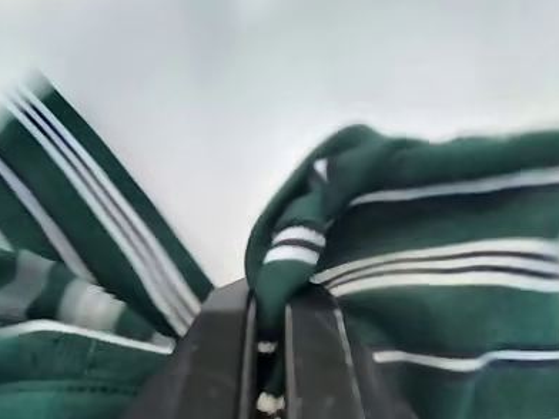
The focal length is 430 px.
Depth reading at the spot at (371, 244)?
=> 4 in.
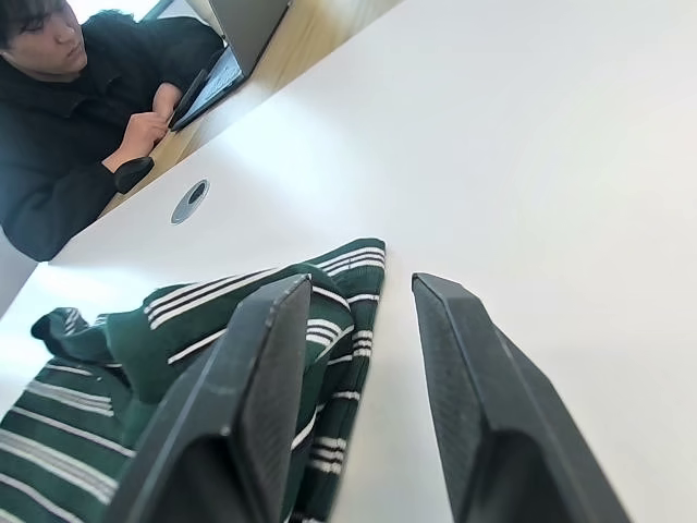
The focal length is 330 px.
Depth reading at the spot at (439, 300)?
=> 3 in.
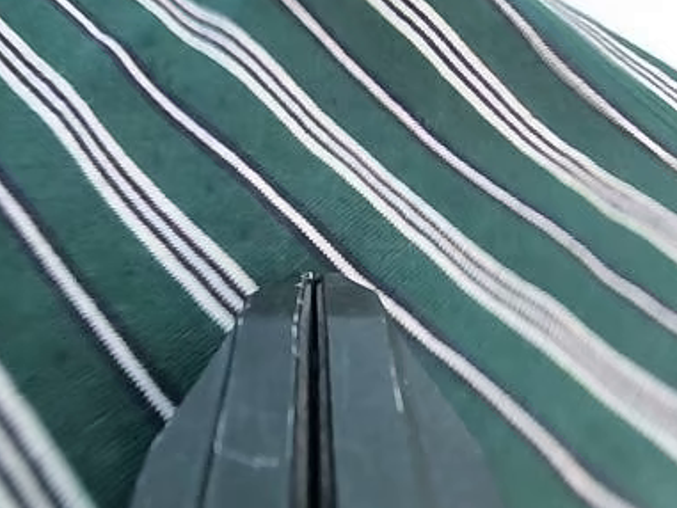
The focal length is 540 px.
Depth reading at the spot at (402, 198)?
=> 4 in.
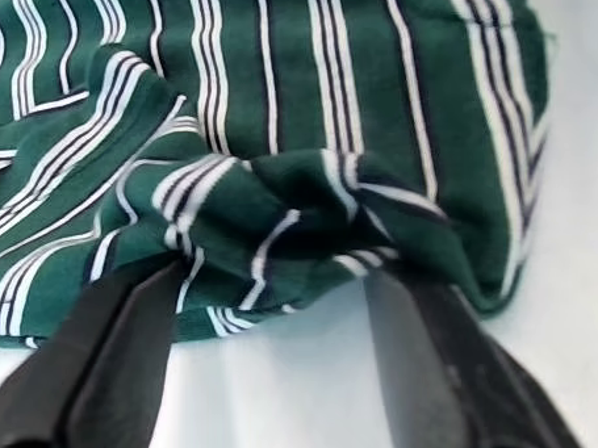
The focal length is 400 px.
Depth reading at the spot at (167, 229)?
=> 3 in.
